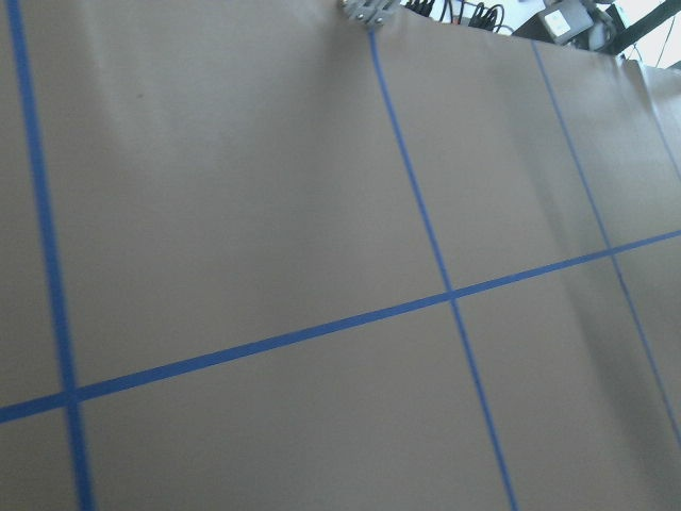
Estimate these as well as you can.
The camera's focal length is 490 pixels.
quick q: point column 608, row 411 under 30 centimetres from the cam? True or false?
False
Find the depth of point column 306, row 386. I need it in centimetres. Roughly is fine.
44 centimetres
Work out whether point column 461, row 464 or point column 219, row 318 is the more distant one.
Point column 461, row 464
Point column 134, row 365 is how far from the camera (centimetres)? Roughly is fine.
37 centimetres
